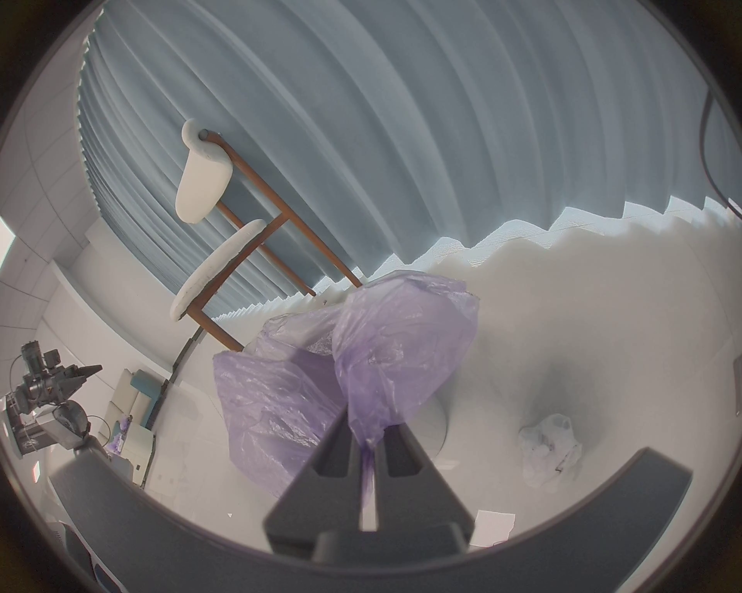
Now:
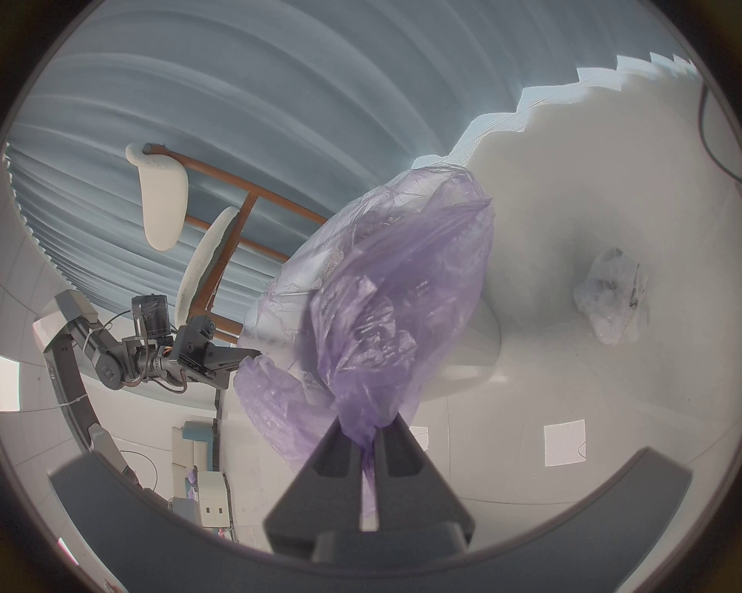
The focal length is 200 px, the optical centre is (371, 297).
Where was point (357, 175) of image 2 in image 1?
[385, 235]
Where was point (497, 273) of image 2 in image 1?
[465, 383]
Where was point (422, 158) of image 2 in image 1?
[447, 239]
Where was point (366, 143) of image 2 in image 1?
[401, 210]
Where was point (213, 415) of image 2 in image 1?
[167, 376]
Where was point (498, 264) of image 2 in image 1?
[469, 375]
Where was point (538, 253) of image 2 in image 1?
[507, 381]
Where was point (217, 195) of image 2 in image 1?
[252, 195]
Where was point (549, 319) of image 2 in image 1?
[489, 443]
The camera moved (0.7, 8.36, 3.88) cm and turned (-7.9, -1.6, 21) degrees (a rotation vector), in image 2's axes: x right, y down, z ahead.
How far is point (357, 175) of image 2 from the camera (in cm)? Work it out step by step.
Match in image 1: (385, 235)
Lens distortion: too large to triangulate
Estimated depth ≈ 55.2 cm
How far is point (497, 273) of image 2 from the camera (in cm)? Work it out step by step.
Match in image 1: (465, 383)
Lens distortion: too large to triangulate
Estimated depth ≈ 32.1 cm
